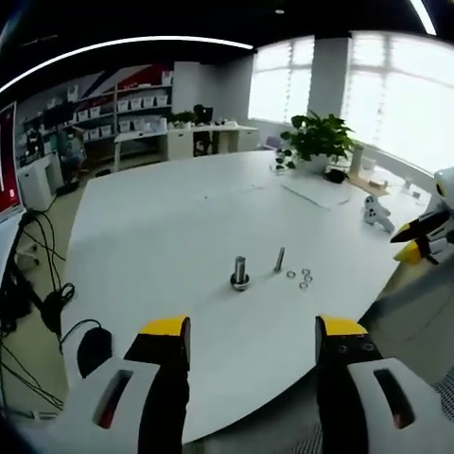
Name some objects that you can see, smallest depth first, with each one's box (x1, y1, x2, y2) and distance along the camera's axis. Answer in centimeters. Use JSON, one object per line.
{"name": "white game controller", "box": [363, 195, 394, 234], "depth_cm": 62.3}
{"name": "green potted plant", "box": [276, 112, 361, 174], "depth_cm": 94.0}
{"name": "white storage bin", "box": [89, 128, 100, 140], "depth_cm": 357.6}
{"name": "white storage bin", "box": [117, 100, 129, 113], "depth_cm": 368.5}
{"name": "white storage bin", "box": [100, 125, 112, 137], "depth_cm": 371.8}
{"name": "white storage bin", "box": [162, 71, 173, 85], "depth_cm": 392.8}
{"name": "white storage bin", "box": [119, 120, 131, 132], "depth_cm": 398.0}
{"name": "white storage bin", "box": [156, 95, 168, 106], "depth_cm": 416.0}

